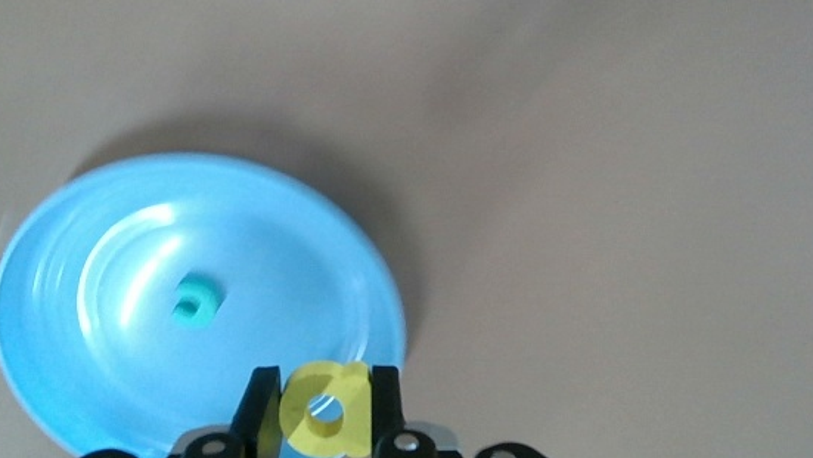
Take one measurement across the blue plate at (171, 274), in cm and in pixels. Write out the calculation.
Actual span ≈ 18.7 cm
Opposite edges: (1, 367), (354, 225)
Span in pixels = √((354 - 1)² + (367 - 225)²) = 380 px
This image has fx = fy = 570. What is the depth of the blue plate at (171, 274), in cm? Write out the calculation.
Distance = focal length × actual span / span in pixels = 570 × 18.7 / 380 = 28.1 cm
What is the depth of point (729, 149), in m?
0.27
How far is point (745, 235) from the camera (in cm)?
29.1
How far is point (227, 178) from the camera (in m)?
0.26
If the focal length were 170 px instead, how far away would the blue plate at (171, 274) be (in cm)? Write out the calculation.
Distance = focal length × actual span / span in pixels = 170 × 18.7 / 380 = 8.4 cm
